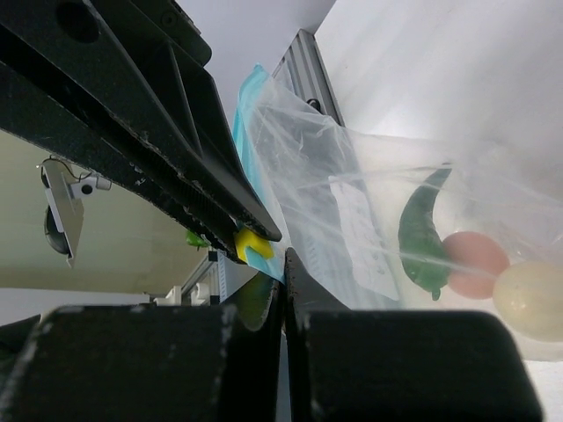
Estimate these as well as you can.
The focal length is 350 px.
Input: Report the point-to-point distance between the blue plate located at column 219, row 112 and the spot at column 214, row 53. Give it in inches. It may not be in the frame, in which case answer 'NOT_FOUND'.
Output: NOT_FOUND
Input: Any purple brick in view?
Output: no
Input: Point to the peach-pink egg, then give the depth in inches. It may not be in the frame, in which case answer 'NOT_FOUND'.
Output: column 476, row 264, 12.9 inches
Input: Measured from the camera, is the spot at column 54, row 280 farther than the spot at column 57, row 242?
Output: yes
